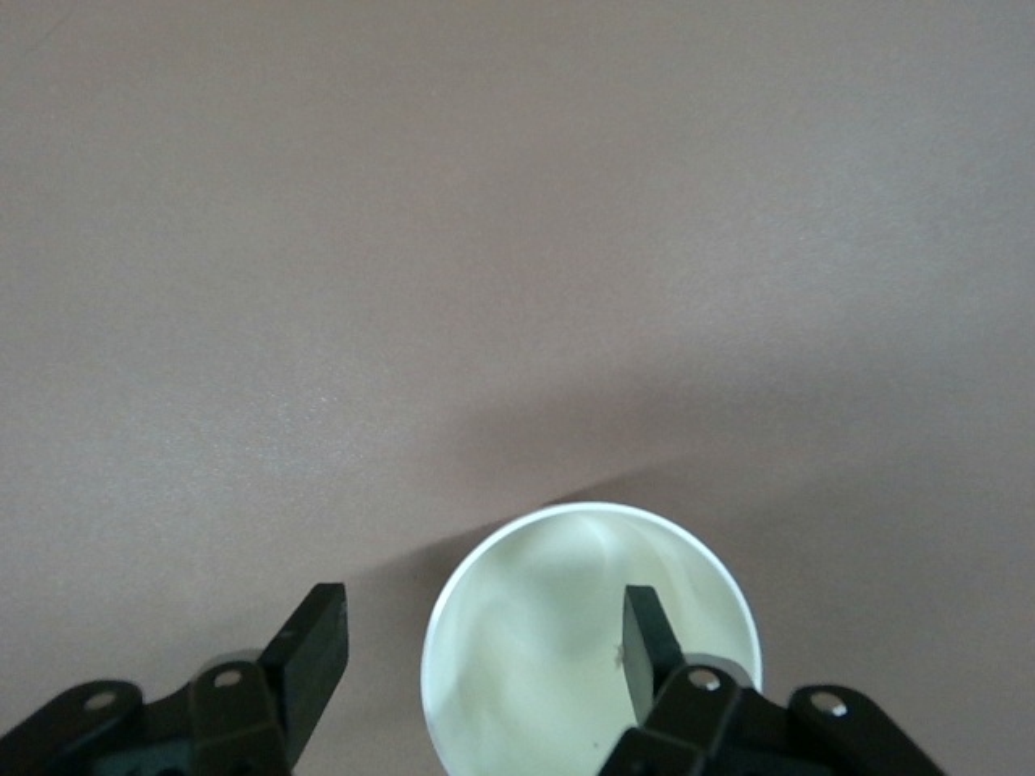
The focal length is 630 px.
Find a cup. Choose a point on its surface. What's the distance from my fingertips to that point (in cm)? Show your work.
Where the fingertips would meet: at (483, 632), depth ≈ 16.4 cm
Cup: at (523, 678), depth ≈ 20.0 cm
Forward = object depth - fingertip depth = 20.0 - 16.4 = 3.6 cm
Right of the fingertips ≈ 1.0 cm
Down from the fingertips ≈ 2.9 cm
Total distance = sqrt(forward^2 + right^2 + down^2) = sqrt(3.6^2 + 1.0^2 + 2.9^2) = 4.7 cm
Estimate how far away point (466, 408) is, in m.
0.225
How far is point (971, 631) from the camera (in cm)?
22.7
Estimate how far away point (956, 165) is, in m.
0.240
